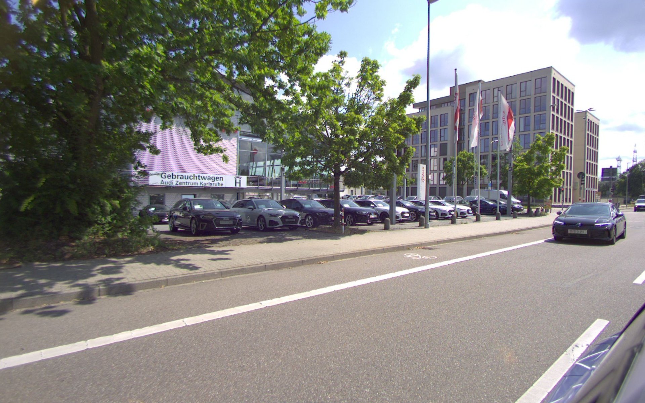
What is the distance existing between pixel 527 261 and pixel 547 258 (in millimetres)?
868

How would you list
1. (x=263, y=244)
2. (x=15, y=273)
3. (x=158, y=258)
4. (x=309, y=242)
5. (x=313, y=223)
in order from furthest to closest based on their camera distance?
1. (x=313, y=223)
2. (x=309, y=242)
3. (x=263, y=244)
4. (x=158, y=258)
5. (x=15, y=273)

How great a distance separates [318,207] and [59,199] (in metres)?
10.5

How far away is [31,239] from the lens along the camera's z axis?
7406mm

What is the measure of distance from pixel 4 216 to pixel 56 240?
1337mm

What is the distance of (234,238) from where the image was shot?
10.8 metres

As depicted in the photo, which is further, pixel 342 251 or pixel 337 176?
pixel 337 176

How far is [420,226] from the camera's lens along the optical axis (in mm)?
15251

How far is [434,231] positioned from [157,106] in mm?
11295

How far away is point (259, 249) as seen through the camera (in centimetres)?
865

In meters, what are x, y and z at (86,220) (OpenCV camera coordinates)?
(-5.66, 0.54, 8.15)

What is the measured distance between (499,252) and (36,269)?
10896 mm

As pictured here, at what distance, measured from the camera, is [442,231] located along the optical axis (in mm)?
13988

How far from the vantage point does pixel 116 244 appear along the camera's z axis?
7817 millimetres

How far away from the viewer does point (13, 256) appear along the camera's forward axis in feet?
22.0

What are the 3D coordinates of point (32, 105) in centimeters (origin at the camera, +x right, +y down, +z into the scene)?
(-697, -217, 814)

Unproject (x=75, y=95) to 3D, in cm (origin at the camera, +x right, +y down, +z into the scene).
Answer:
(-419, -171, 576)

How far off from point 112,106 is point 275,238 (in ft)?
19.2

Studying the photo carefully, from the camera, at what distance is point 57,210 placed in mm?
7474

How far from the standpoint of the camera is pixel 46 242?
7.40 m

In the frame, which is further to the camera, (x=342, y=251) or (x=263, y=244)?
(x=263, y=244)

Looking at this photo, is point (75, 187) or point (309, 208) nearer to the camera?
point (75, 187)

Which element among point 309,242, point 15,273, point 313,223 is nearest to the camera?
point 15,273
